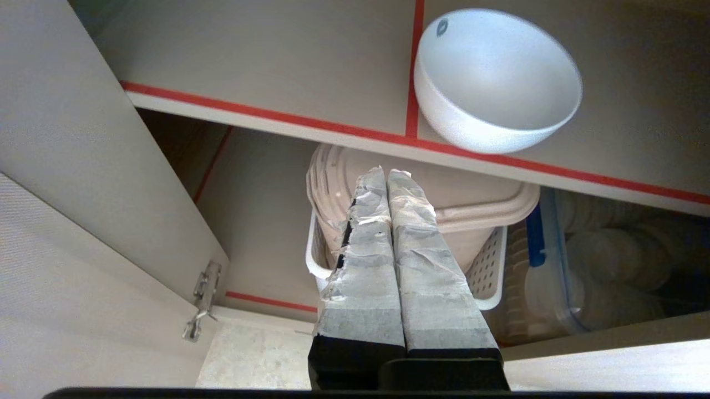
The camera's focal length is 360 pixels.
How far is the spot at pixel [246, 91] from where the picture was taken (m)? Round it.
About 0.29 metres.
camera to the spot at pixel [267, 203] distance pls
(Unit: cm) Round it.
I'd say 71 centimetres.
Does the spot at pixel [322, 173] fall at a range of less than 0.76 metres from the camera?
yes
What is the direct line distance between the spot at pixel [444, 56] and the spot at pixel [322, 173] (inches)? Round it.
My estimate is 7 inches.
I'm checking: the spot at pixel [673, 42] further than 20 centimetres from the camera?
yes
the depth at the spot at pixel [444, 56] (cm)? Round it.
Looks like 28 centimetres.
